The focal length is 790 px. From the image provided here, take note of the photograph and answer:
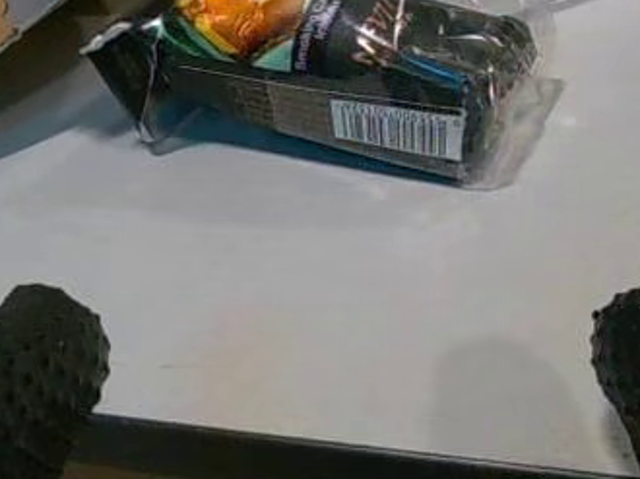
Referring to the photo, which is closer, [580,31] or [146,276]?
[146,276]

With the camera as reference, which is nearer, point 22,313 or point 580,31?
point 22,313

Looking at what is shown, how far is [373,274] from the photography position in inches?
6.75

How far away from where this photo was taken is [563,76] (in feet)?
0.708

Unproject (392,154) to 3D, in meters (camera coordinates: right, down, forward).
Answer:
(0.017, -0.020, 0.189)

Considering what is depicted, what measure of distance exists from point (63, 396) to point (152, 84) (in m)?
0.138

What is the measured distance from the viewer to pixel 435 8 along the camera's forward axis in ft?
0.606

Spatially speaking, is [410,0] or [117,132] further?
[117,132]

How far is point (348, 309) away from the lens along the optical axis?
16.5 centimetres

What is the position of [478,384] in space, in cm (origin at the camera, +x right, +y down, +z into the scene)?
(2.8, 2.6, 14.3)

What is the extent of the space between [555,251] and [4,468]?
4.88 inches

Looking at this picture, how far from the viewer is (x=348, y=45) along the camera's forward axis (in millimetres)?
181

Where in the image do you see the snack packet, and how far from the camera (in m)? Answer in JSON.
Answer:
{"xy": [326, 70], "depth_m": 0.184}

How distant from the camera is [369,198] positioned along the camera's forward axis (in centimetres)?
19.3

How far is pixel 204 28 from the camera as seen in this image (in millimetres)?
196

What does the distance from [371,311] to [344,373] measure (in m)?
0.017

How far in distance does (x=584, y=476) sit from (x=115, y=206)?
0.138 meters

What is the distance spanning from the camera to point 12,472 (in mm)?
74
